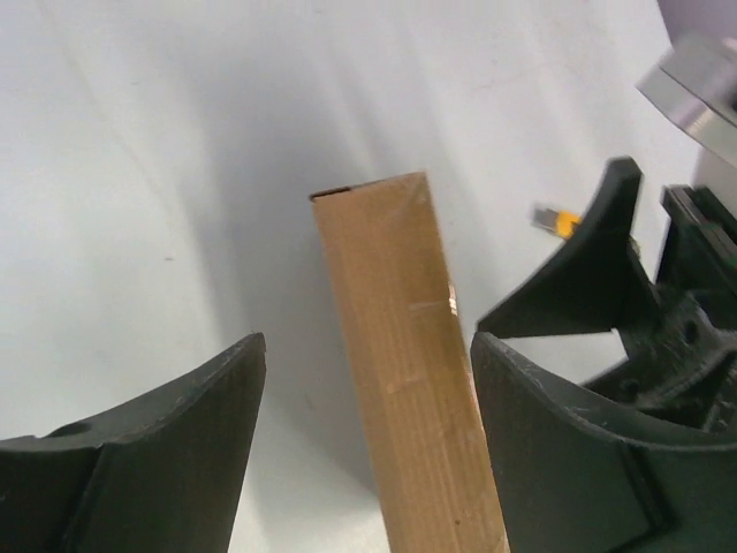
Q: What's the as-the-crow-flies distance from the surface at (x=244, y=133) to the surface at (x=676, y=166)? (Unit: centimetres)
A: approx. 52.8 centimetres
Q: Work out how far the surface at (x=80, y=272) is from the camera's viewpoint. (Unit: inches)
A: approx. 8.3 inches
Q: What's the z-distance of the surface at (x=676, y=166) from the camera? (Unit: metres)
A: approx. 0.543 metres
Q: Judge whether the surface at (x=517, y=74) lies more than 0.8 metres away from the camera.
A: no
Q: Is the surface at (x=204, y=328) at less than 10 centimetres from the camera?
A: no
